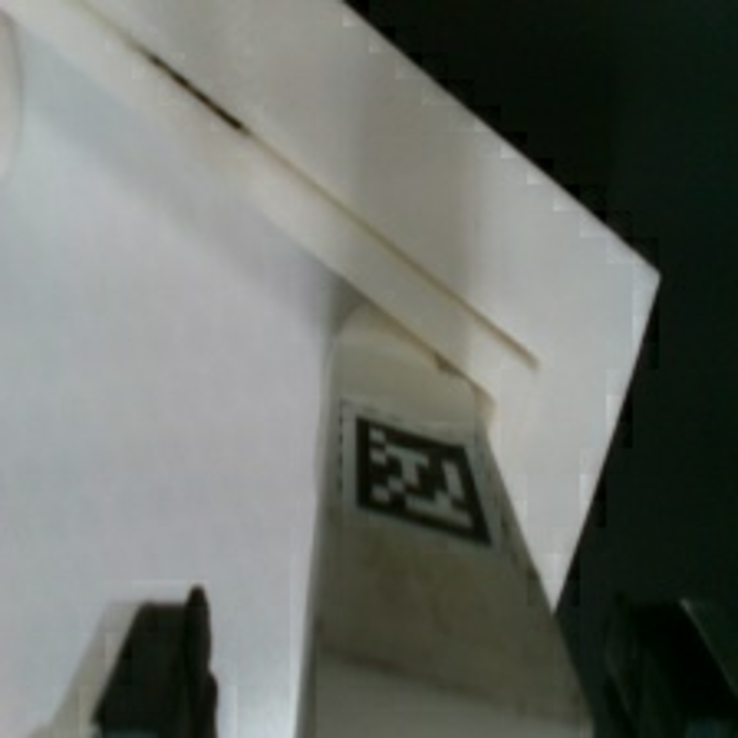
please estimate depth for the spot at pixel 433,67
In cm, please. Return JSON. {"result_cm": 13.0}
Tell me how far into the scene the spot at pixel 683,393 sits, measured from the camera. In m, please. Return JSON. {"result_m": 0.147}
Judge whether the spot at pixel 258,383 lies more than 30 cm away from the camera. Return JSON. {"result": false}
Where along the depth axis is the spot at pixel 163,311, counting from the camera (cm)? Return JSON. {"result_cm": 13.4}
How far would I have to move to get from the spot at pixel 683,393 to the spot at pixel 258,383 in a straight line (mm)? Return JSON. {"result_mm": 118}
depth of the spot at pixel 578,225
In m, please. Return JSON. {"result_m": 0.111}
